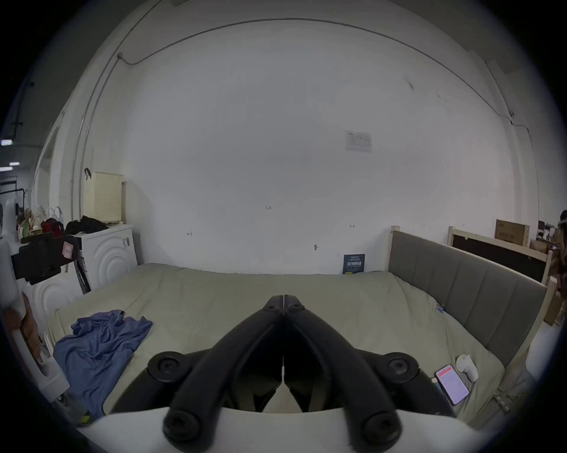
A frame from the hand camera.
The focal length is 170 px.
* **the surface at (155,137) observed depth:** 109.8 cm.
* **depth reading for the surface at (178,148):** 111.2 cm.
* **the surface at (356,206) distance from the surface at (275,136):** 77.8 cm.
